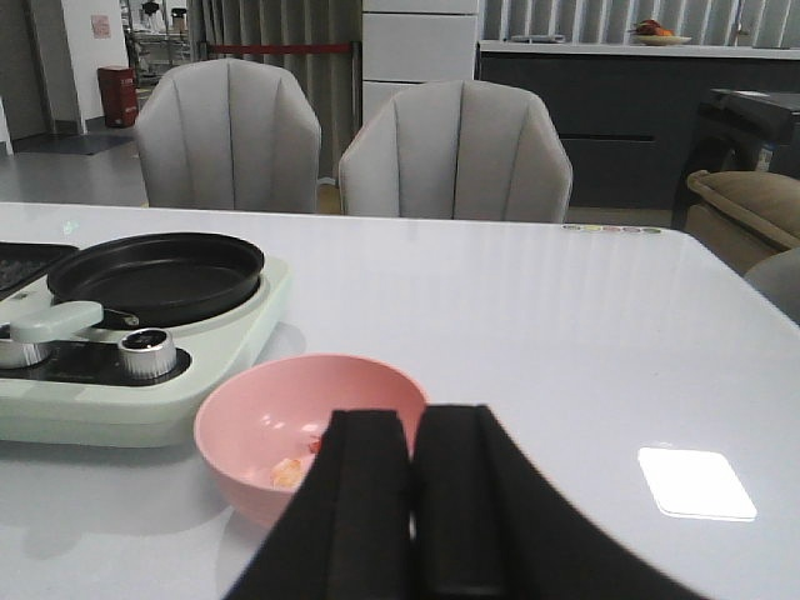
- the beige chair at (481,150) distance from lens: 1.326 metres
